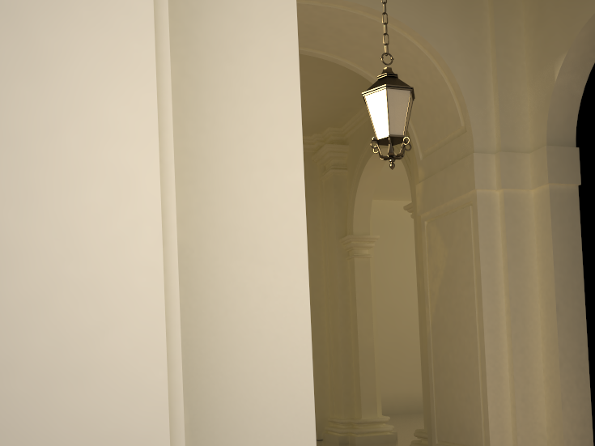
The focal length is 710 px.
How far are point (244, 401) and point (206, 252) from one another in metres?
0.57

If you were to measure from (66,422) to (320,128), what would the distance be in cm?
1368

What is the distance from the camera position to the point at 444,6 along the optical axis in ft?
28.5

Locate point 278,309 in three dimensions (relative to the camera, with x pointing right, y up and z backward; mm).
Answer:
(-74, -328, -2682)

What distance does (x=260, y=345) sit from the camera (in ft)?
8.64

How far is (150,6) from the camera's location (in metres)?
2.35

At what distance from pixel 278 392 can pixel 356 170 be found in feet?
40.0

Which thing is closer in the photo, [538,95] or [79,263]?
[79,263]

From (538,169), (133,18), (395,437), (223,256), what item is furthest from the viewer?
(395,437)

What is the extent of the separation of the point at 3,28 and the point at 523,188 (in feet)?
23.3

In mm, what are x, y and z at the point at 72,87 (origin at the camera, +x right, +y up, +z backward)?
(-667, 392, -2224)

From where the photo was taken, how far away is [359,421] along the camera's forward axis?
13.8m

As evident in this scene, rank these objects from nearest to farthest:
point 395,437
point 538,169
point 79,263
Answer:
point 79,263
point 538,169
point 395,437

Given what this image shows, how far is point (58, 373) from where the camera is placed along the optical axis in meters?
2.04

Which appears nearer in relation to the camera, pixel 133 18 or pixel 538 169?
pixel 133 18

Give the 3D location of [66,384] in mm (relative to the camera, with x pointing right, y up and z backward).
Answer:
(-672, -469, -2036)

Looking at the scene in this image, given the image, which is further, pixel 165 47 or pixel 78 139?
pixel 165 47

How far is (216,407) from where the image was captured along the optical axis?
8.32ft

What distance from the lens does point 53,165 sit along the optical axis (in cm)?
216

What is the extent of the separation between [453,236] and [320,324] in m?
6.98

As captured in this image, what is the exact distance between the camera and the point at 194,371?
100 inches

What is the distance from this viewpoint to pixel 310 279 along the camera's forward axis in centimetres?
1548

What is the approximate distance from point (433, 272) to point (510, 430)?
231 centimetres
